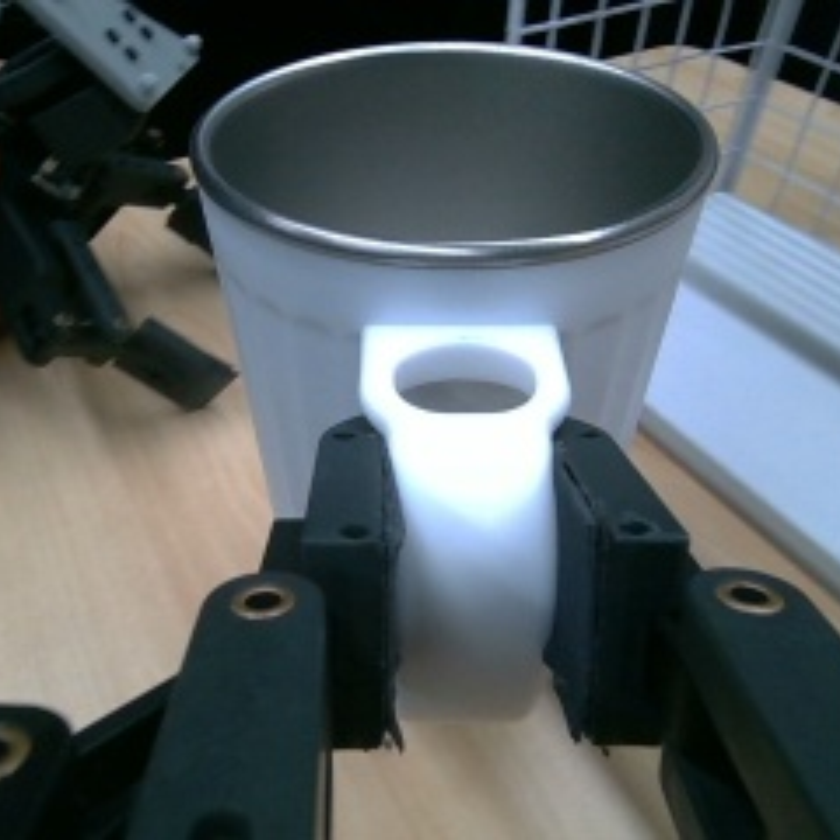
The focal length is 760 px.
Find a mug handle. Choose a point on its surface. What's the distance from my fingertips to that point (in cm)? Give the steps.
Where the fingertips would meet: at (454, 463), depth ≈ 11.2 cm
Mug handle: at (463, 386), depth ≈ 10.7 cm
Ahead = object depth - fingertip depth = 10.7 - 11.2 = -0.5 cm
Right of the fingertips ≈ 0.1 cm
Down from the fingertips ≈ -1.1 cm
Total distance = sqrt(ahead^2 + right^2 + down^2) = sqrt((-0.5)^2 + 0.1^2 + (-1.1)^2) = 1.2 cm
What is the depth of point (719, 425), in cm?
26.5
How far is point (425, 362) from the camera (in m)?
0.099
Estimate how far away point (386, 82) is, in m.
0.180
